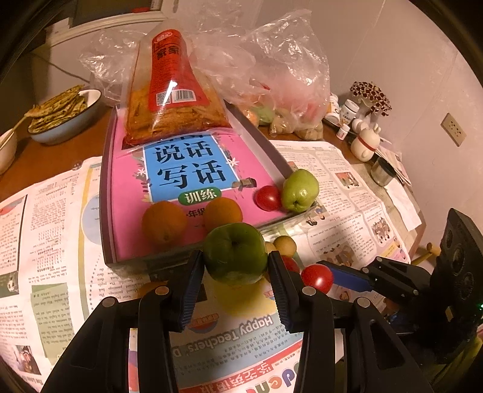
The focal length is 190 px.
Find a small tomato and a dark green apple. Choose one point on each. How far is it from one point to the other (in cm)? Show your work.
Small tomato: pixel (267, 198), depth ≈ 20.7 cm
Dark green apple: pixel (235, 254), depth ≈ 10.1 cm
Gap across the image ≈ 4.9 cm
Depth gap = 20.7 − 10.1 = 10.6 cm
Total distance = √(gap across the image² + depth gap²) = √(4.9² + 10.6²) = 11.7 cm
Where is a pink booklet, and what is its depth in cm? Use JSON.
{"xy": [187, 172], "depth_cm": 22.8}
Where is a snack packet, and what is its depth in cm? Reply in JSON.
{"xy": [172, 103], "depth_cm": 22.8}
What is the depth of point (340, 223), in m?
0.25
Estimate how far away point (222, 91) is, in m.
0.30
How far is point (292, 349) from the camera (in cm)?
13.9
